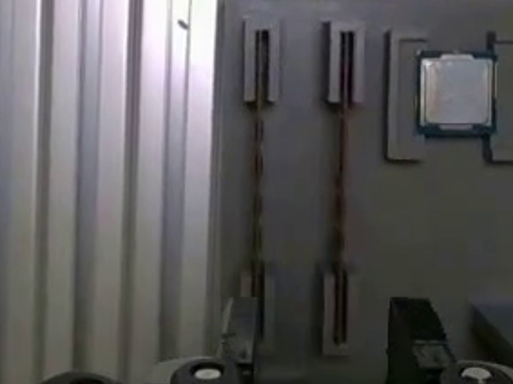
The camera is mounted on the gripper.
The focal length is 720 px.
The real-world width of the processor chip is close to 3.3 cm.
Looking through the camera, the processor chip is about 31.5 cm away.
